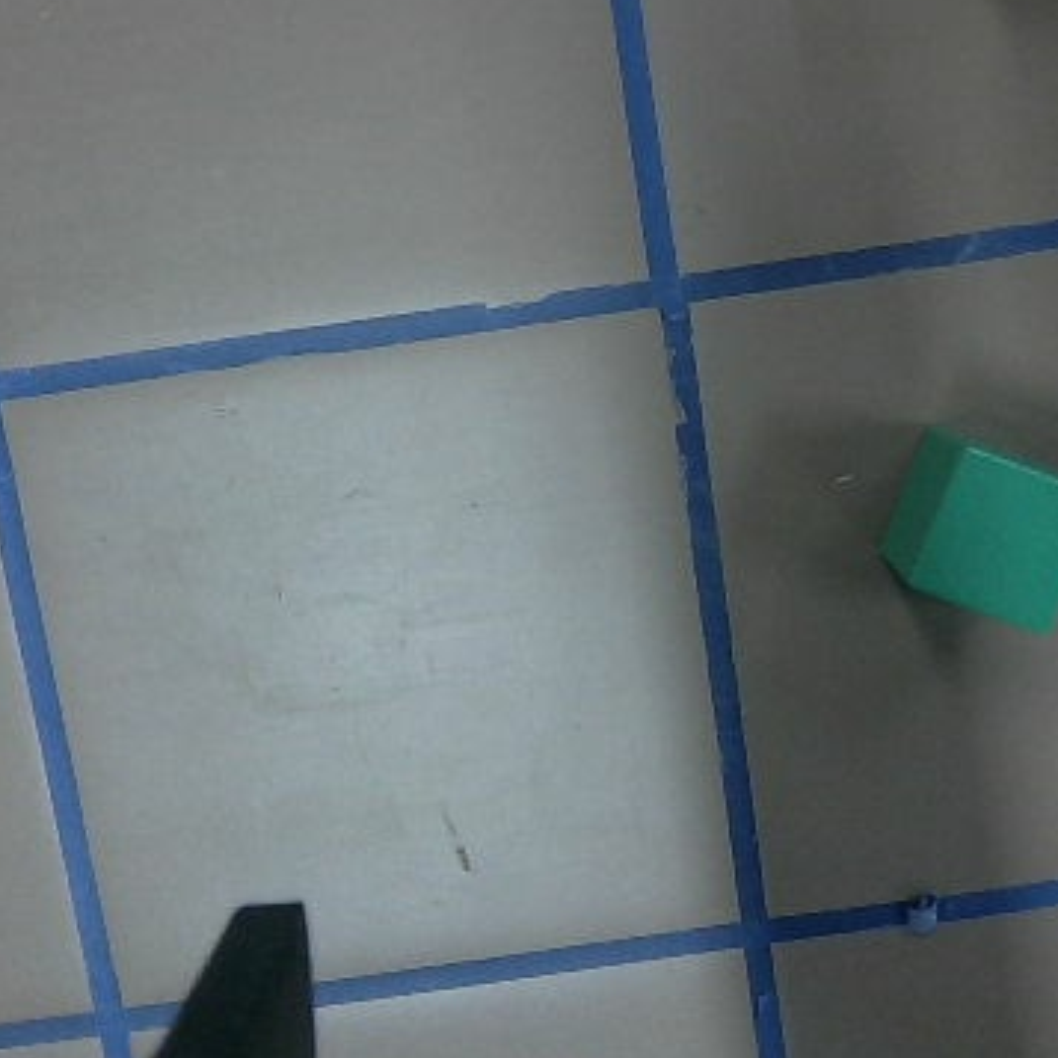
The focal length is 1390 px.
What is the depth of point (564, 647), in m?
0.50
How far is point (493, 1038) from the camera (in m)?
0.53
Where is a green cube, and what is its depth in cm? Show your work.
Pixel: (991, 531)
Edge pixels: (960, 604), (1017, 461)
Size in pixels = √((1017 − 960)² + (604 − 461)²) = 154 px
Actual size ≈ 5.0 cm
Depth = focal length × actual size ÷ size in pixels = 1390 × 5.0 ÷ 154 = 45.1 cm
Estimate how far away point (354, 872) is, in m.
0.52
